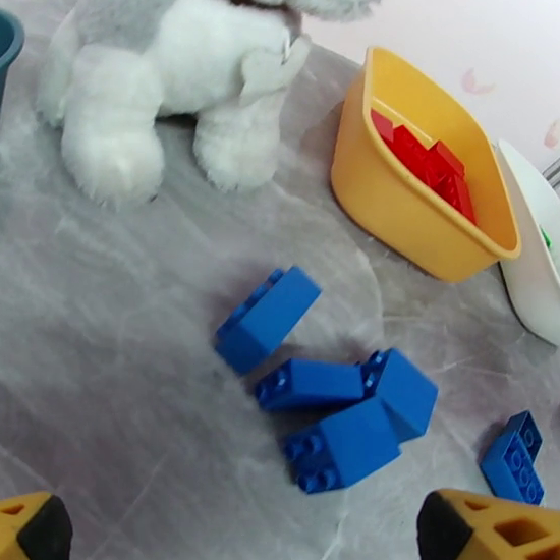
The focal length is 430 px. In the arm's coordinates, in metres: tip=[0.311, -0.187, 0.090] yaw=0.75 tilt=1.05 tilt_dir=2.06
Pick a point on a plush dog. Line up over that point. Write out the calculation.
Plush dog: at (158, 82)
Spot straight below the gripper: (164, 521)
Error right in the image ≈ -0.041 m
Error up in the image ≈ 0.170 m
Image right, in the arm's axes = (cos(yaw), sin(yaw)) = (cos(0.75), sin(0.75)) = (0.732, 0.682)
Image up, in the arm's axes = (-sin(yaw), cos(yaw)) = (-0.682, 0.732)
Move = error right · image right + error up · image up = -0.041 · (0.732, 0.682) + 0.170 · (-0.682, 0.732) = (-0.146, 0.096) m
Goal = tip + move = (0.311, -0.187) + (-0.146, 0.096) = (0.165, -0.091) m
Distance to move = √((-0.146)² + 0.096²) = 0.175 m
Lined up before moving (within 0.02 m)? 0.175 ≥ 0.02, so no
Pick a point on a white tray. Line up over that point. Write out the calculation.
White tray: at (554, 286)
Spot straight below the gripper: (164, 521)
Error right in the image ≈ 0.306 m
Error up in the image ≈ 0.164 m
Image right, in the arm's axes = (cos(yaw), sin(yaw)) = (cos(0.75), sin(0.75)) = (0.732, 0.682)
Image up, in the arm's axes = (-sin(yaw), cos(yaw)) = (-0.682, 0.732)
Move = error right · image right + error up · image up = 0.306 · (0.732, 0.682) + 0.164 · (-0.682, 0.732) = (0.112, 0.329) m
Goal = tip + move = (0.311, -0.187) + (0.112, 0.329) = (0.423, 0.142) m
Distance to move = √(0.112² + 0.329²) = 0.348 m
Lined up before moving (within 0.02 m)? 0.348 ≥ 0.02, so no
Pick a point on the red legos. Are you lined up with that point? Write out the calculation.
Red legos: at (427, 164)
Spot straight below the gripper: (164, 521)
Error right in the image ≈ 0.202 m
Error up in the image ≈ 0.282 m
Image right, in the arm's axes = (cos(yaw), sin(yaw)) = (cos(0.75), sin(0.75)) = (0.732, 0.682)
Image up, in the arm's axes = (-sin(yaw), cos(yaw)) = (-0.682, 0.732)
Move = error right · image right + error up · image up = 0.202 · (0.732, 0.682) + 0.282 · (-0.682, 0.732) = (-0.044, 0.344) m
Goal = tip + move = (0.311, -0.187) + (-0.044, 0.344) = (0.267, 0.157) m
Distance to move = √((-0.044)² + 0.344²) = 0.347 m
Lined up (within 0.02 m)? 0.347 ≥ 0.02, so no
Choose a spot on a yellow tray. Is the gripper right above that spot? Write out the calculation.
Yellow tray: at (402, 205)
Spot straight below the gripper: (164, 521)
Error right in the image ≈ 0.123 m
Error up in the image ≈ 0.181 m
Image right, in the arm's axes = (cos(yaw), sin(yaw)) = (cos(0.75), sin(0.75)) = (0.732, 0.682)
Image up, in the arm's axes = (-sin(yaw), cos(yaw)) = (-0.682, 0.732)
Move = error right · image right + error up · image up = 0.123 · (0.732, 0.682) + 0.181 · (-0.682, 0.732) = (-0.033, 0.216) m
Goal = tip + move = (0.311, -0.187) + (-0.033, 0.216) = (0.278, 0.029) m
Distance to move = √((-0.033)² + 0.216²) = 0.219 m
Lined up (within 0.02 m)? 0.219 ≥ 0.02, so no
